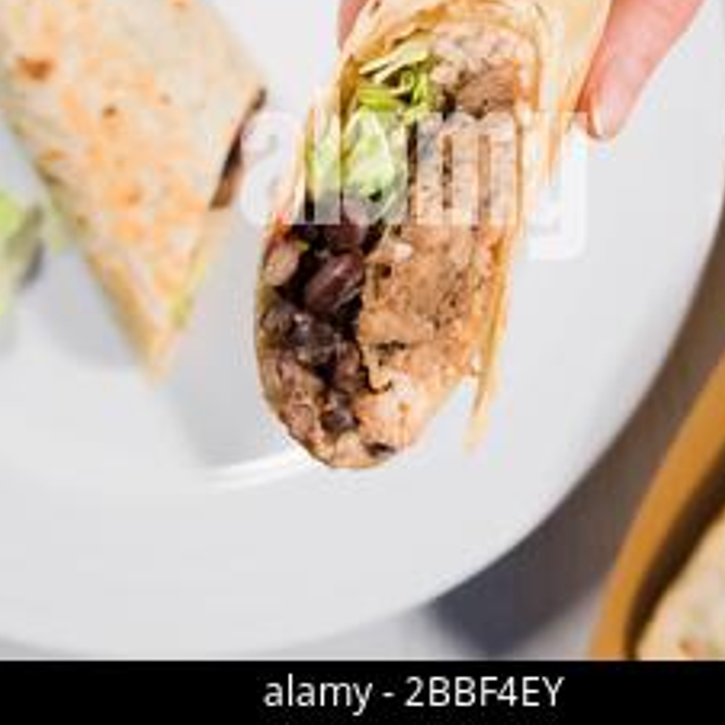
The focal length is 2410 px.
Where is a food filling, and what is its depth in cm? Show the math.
Position in the image: (396, 242)
Edges: (325, 457), (466, 30)
Size in the image = sqrt((466 - 325)^2 + (457 - 30)^2) = 450 px
Physical size: about 7.7 cm
Distance from the camera = focal length * physical size / size in the image = 2410 * 7.7 / 450 = 41.2 cm
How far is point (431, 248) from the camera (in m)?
0.41
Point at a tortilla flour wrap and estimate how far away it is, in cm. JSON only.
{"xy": [437, 145], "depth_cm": 41.1}
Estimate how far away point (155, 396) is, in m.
0.54
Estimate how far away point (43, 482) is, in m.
0.54
